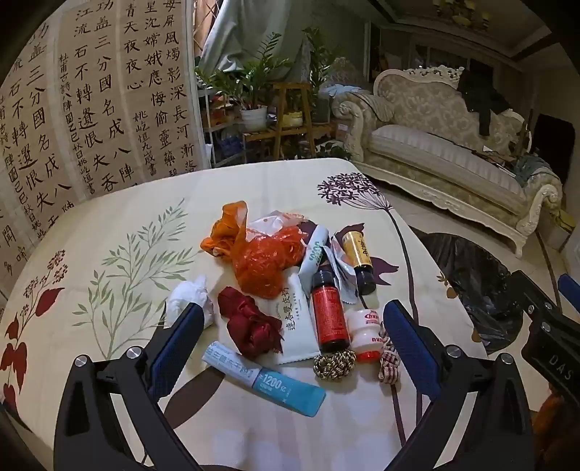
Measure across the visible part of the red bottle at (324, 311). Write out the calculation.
Real size ≈ 2.2 cm
Edges: (314, 313), (342, 308)
Apparent size = √((342 − 314)² + (313 − 308)²) = 28 px
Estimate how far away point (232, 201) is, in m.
0.329
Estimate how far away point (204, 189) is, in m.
0.363
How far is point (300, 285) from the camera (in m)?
0.195
